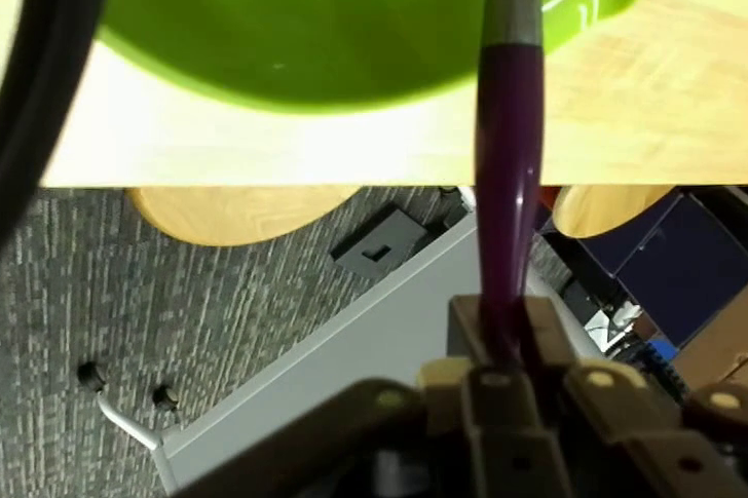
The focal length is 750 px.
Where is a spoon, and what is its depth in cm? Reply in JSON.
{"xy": [511, 137], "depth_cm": 15.2}
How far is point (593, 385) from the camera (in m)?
0.126
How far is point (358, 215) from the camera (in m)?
2.172
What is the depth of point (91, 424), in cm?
238.1
